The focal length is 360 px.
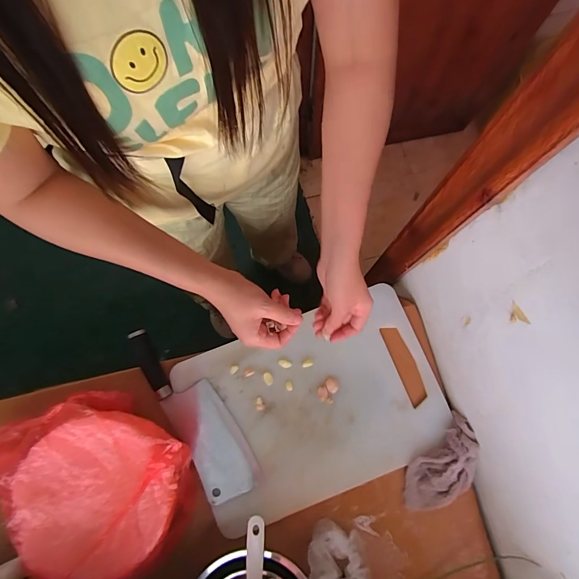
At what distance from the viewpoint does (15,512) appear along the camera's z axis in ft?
1.540

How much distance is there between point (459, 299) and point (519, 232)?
0.472 ft

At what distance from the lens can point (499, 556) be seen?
1.731 feet

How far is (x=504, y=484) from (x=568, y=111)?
44.6 centimetres

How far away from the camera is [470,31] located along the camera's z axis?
42.55 inches

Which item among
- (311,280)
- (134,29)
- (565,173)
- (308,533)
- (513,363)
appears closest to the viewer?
(134,29)

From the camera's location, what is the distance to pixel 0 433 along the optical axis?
0.542 m

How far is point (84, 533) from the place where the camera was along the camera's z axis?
1.547 ft

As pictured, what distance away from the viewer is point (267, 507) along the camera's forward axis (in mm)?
525

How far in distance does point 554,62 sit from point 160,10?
0.252 metres

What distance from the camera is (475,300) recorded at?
1.377 ft

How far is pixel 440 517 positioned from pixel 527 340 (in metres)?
0.372

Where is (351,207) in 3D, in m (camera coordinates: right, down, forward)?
(0.072, -0.096, 0.424)

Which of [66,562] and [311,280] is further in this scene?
[311,280]

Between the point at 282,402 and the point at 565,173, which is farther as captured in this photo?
the point at 282,402

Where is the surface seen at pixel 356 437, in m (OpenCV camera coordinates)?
(0.102, 0.225, 0.552)

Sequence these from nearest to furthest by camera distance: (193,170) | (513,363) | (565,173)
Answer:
(565,173) < (513,363) < (193,170)

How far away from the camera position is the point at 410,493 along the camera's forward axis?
53.4cm

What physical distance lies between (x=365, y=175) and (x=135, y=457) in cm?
45.2

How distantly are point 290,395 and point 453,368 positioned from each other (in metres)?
0.246

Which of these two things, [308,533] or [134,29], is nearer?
[134,29]

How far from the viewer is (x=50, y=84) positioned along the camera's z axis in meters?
0.217

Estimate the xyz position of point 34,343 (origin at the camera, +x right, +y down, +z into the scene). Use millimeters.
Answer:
(-1211, 257, 1720)
